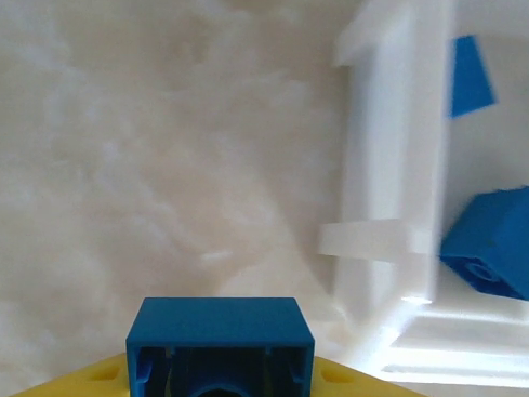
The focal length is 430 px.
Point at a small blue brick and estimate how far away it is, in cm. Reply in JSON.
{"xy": [473, 91], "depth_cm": 17.9}
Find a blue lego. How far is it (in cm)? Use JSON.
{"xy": [220, 367], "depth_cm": 7.9}
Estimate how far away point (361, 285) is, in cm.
17.8
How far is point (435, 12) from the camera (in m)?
0.13
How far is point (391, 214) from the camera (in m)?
0.14
